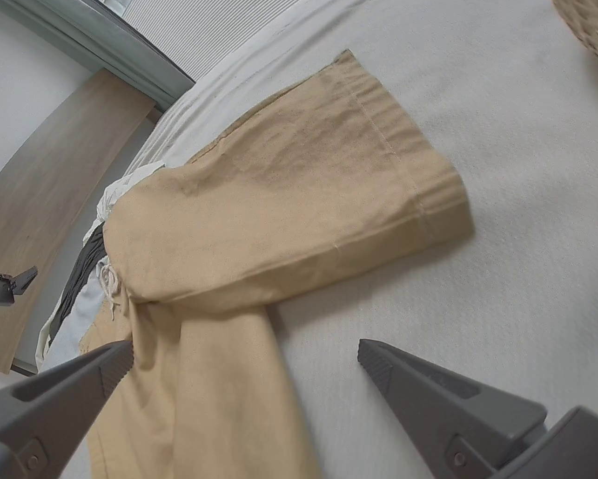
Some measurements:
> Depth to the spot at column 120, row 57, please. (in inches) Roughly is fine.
32in
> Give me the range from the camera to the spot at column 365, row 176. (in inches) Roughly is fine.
5in
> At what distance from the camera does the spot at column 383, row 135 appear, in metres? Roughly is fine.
0.14m
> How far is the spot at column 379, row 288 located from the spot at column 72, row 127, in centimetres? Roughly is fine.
133cm
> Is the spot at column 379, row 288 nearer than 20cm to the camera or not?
Yep
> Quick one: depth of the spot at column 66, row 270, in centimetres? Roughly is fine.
67cm
